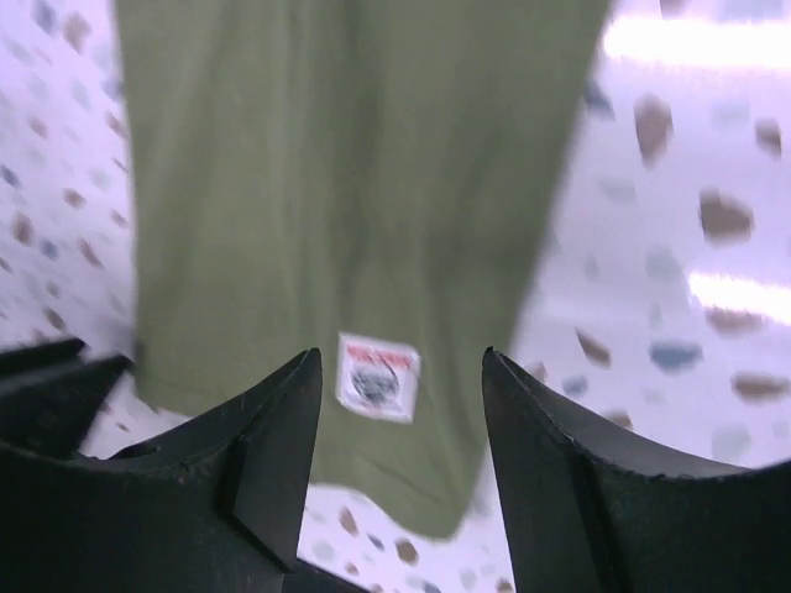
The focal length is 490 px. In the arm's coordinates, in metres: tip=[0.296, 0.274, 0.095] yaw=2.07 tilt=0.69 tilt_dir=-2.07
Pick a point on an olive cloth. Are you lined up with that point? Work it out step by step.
Olive cloth: pixel (350, 159)
Going straight down, the gripper lands at: (475, 293)
Error right in the image ≈ -0.059 m
Error up in the image ≈ 0.057 m
Image right, in the arm's axes = (cos(yaw), sin(yaw)) = (cos(2.07), sin(2.07)) = (-0.479, 0.878)
Image up, in the arm's axes = (-sin(yaw), cos(yaw)) = (-0.878, -0.479)
Move = error right × image right + error up × image up = -0.059 × (-0.479, 0.878) + 0.057 × (-0.878, -0.479) = (-0.022, -0.079) m
Goal = tip + move = (0.296, 0.274) + (-0.022, -0.079) = (0.274, 0.195) m
Length of the move = √((-0.022)² + (-0.079)²) = 0.082 m
Lined up (within 0.02 m)? 0.082 ≥ 0.02, so no
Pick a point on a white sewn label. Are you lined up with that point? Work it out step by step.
White sewn label: pixel (377, 371)
Going straight down, the gripper lands at: (475, 293)
Error right in the image ≈ -0.052 m
Error up in the image ≈ -0.049 m
Image right, in the arm's axes = (cos(yaw), sin(yaw)) = (cos(2.07), sin(2.07)) = (-0.479, 0.878)
Image up, in the arm's axes = (-sin(yaw), cos(yaw)) = (-0.878, -0.479)
Move = error right × image right + error up × image up = -0.052 × (-0.479, 0.878) + (-0.049) × (-0.878, -0.479) = (0.068, -0.022) m
Goal = tip + move = (0.296, 0.274) + (0.068, -0.022) = (0.364, 0.252) m
Length of the move = √(0.068² + (-0.022)²) = 0.071 m
Lined up (within 0.02 m)? 0.071 ≥ 0.02, so no
